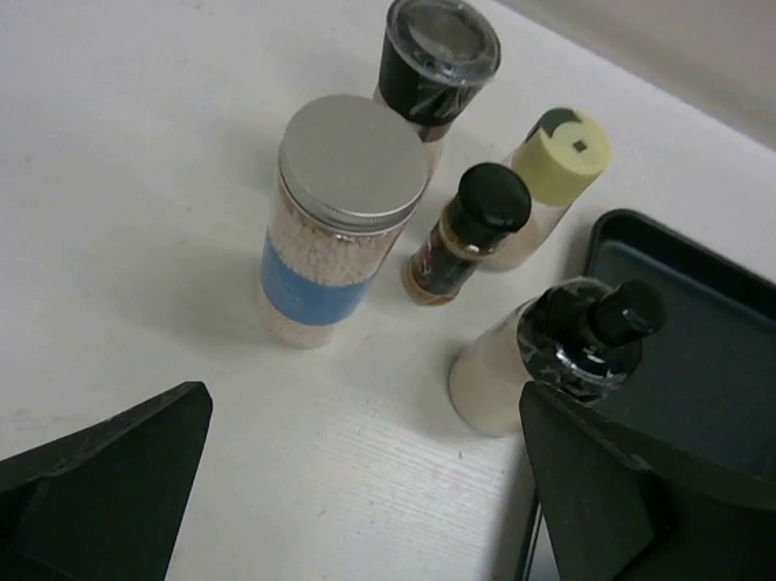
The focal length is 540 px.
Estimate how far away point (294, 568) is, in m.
0.285
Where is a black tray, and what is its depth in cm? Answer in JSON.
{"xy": [728, 386], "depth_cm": 41.0}
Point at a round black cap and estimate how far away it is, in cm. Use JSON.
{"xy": [631, 313], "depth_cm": 22.2}
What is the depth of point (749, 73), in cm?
50.6
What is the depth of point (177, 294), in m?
0.320
